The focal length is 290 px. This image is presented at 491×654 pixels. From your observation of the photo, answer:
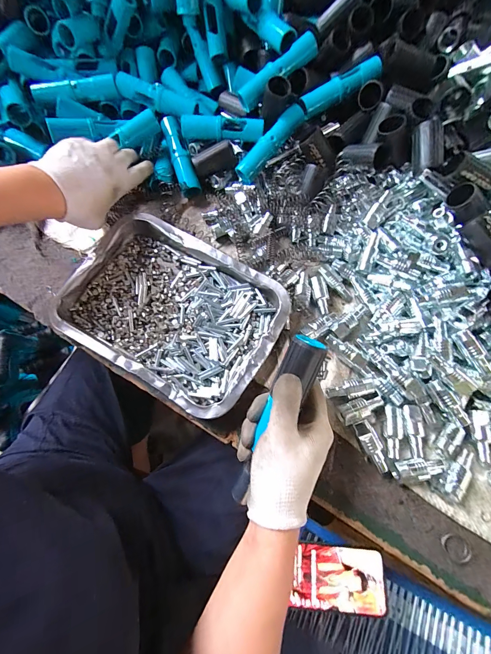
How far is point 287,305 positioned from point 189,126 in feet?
1.021

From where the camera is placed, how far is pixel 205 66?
46.3 cm

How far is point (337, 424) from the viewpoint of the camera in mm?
317

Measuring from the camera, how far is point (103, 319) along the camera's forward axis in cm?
35.9

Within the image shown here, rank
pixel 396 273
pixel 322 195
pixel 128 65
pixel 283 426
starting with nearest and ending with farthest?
pixel 283 426 < pixel 396 273 < pixel 322 195 < pixel 128 65

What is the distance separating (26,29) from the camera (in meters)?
0.425

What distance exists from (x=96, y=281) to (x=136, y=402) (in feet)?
1.231

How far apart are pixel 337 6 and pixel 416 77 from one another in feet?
0.510

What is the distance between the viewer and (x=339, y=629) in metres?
0.489

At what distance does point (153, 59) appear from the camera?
0.475 metres

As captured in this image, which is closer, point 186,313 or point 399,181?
point 186,313

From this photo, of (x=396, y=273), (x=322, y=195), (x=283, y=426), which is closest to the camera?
(x=283, y=426)

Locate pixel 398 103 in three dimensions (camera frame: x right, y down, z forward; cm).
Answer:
(21.6, -31.4, 40.3)

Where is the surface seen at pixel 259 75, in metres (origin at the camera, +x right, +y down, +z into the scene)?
(0.020, -0.354, 0.403)

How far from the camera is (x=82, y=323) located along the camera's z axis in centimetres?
35.7

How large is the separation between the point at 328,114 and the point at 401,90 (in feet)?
0.331

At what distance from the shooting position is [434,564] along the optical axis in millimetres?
271

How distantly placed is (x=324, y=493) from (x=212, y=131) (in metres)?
0.503

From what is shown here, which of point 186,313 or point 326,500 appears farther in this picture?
point 186,313

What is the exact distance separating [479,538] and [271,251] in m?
0.380

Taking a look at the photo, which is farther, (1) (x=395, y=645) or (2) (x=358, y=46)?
(1) (x=395, y=645)

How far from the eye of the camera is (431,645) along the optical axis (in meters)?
0.485

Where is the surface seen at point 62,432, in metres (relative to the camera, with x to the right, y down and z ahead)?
(-0.304, 0.177, 0.477)
